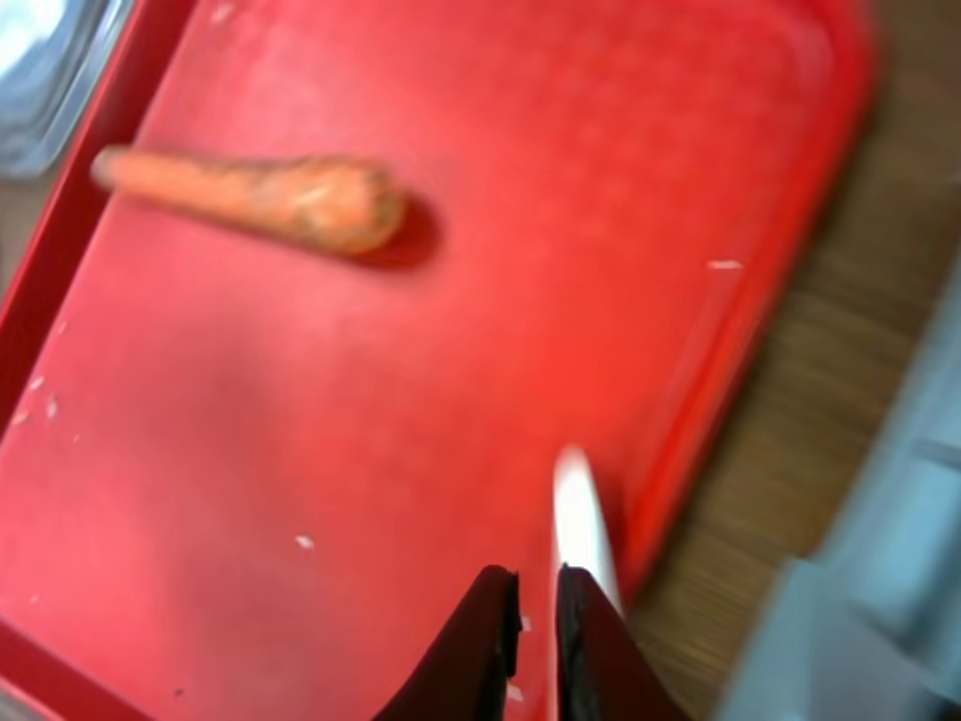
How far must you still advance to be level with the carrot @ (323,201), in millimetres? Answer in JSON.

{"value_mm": 169}

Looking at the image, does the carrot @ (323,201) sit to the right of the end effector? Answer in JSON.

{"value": false}

